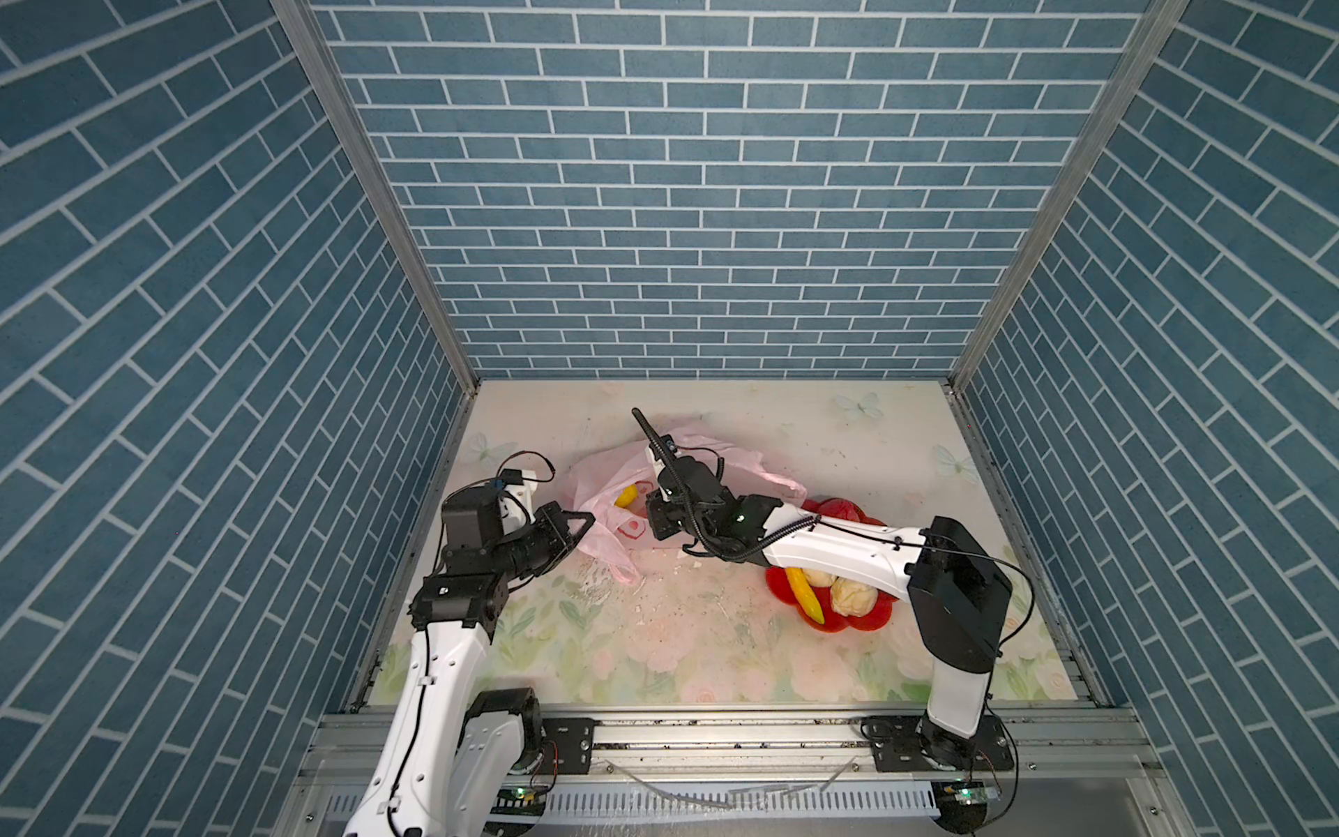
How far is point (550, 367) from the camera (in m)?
1.252
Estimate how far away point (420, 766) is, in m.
0.424
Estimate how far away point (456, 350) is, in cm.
116.5
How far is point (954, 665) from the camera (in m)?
0.518
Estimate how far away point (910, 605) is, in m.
0.476
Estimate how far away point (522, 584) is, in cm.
65.5
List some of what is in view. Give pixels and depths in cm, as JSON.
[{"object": "aluminium base rail", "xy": [598, 772], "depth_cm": 73.7}]
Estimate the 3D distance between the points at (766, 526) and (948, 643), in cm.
21.6
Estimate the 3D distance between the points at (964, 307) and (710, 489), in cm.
80.6
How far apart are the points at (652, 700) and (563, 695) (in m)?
0.140
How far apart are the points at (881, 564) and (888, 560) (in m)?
0.009
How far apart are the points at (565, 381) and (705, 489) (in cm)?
70.6
